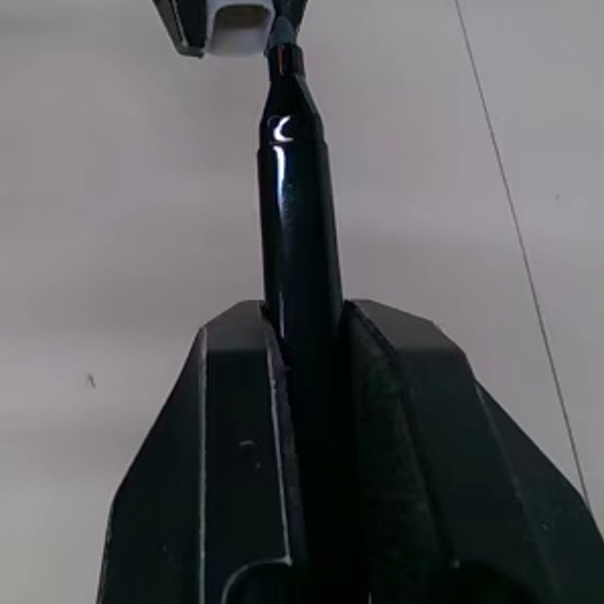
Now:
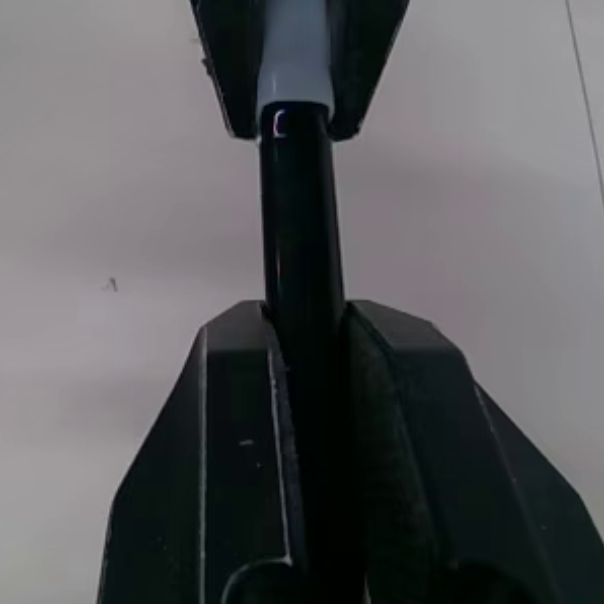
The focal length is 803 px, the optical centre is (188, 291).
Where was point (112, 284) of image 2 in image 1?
[90, 381]
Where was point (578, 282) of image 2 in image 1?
[516, 340]
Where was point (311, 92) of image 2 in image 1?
moved
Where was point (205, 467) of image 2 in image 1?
on the gripper
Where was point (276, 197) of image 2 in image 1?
on the gripper
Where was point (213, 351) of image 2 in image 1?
on the gripper
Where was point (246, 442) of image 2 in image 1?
on the gripper
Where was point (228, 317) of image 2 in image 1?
on the gripper
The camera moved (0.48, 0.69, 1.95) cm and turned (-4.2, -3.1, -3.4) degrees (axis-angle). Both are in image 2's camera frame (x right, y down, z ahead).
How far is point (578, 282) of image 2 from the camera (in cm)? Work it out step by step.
Match in image 1: (516, 340)
Lens distortion: small
Without the rotation = (516, 340) rotated by (4.2, 3.1, 3.4) degrees = (565, 303)
Shift in y = 303 − 282 = 21 px
Pixels from centre = 303 − 291 = 12 px
Depth = (focal length × move down − pixels from centre × move ahead) / shift = (803 × 0.69 − 12 × 1.95) / 21 = (554.07 − 23.4) / 21 = 530.67 / 21 = 25.3 cm
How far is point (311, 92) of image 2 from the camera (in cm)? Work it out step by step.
Match in image 1: it moved, so can't triangulate
Depth by eye ≈ 10.1 cm
